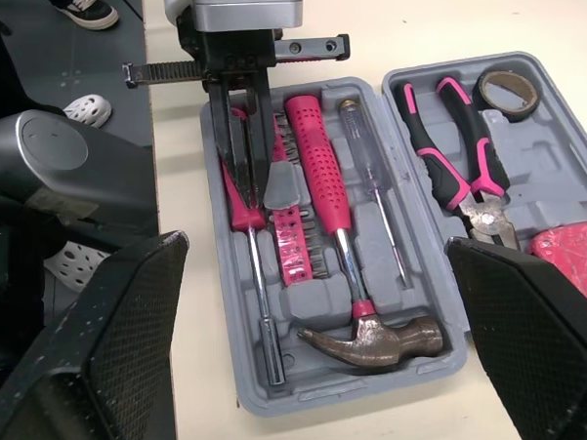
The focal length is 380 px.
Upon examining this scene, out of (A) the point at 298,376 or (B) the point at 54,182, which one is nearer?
(A) the point at 298,376

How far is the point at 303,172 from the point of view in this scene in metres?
0.244

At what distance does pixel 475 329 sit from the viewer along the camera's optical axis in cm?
8.9

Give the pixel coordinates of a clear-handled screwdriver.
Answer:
(359, 139)

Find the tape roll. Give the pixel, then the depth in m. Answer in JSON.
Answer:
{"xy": [505, 104], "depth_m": 0.273}

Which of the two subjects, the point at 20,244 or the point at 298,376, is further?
the point at 20,244

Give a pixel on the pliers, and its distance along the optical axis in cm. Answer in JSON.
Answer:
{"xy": [484, 162], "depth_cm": 24.1}

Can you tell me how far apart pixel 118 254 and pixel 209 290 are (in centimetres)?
15.6

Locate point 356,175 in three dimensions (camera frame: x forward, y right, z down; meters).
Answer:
(0.251, 0.041, -0.029)

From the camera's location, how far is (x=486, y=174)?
0.236 metres

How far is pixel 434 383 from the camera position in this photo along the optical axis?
20.8cm

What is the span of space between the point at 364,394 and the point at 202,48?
18.3 centimetres

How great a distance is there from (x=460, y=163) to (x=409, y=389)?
15.0cm

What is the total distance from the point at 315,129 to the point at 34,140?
23.3cm

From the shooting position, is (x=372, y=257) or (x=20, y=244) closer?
(x=372, y=257)

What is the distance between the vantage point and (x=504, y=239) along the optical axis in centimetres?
22.3

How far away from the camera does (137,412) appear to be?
0.069 metres

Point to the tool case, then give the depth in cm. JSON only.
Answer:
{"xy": [290, 382], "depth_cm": 20.0}

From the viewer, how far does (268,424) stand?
0.196 m

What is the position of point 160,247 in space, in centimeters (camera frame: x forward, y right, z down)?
(8.3, -2.9, 0.6)

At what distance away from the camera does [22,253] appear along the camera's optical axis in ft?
0.885
